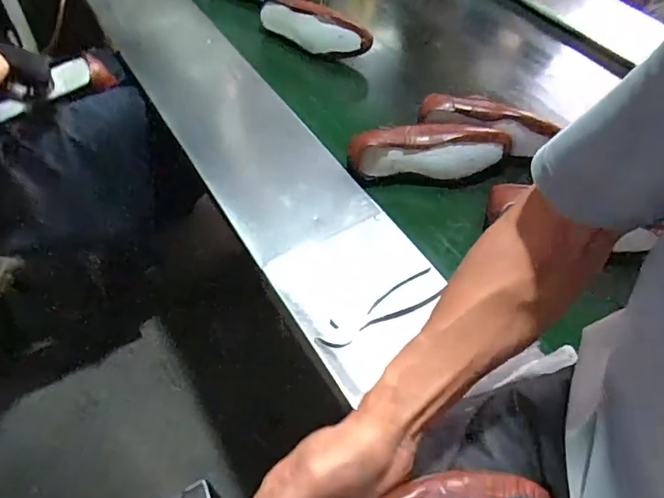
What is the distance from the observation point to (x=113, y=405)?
50.26 inches

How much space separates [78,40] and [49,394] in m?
0.944

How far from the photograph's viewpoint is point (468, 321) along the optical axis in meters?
0.373

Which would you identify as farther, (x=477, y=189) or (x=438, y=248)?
(x=477, y=189)

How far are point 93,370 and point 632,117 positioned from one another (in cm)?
131.7

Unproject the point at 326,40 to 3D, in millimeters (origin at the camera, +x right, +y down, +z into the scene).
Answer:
(-13, -455, 1067)

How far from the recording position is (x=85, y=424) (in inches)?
49.13

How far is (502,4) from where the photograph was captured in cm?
122.6

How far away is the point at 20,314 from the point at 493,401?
44.18 inches

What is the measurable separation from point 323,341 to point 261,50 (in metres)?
0.889

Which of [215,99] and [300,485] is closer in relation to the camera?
[300,485]

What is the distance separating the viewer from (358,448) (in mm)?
333

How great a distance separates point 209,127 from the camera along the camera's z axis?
1.471m

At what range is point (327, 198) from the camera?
31.56 inches

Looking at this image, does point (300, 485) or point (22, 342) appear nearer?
point (300, 485)

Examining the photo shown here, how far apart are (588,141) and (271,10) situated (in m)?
0.974

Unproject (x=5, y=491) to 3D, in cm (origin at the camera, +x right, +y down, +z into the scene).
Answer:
(-76.1, 56.4, 113.6)

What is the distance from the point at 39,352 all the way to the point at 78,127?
1.936 feet

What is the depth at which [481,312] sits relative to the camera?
0.373 metres

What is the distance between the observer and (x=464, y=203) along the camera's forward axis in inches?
33.21

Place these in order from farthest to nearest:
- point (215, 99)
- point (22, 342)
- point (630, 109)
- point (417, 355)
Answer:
1. point (215, 99)
2. point (22, 342)
3. point (417, 355)
4. point (630, 109)

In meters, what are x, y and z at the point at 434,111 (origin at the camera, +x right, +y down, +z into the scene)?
(0.186, -0.250, 0.888)

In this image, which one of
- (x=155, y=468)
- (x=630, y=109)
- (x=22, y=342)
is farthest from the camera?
(x=155, y=468)
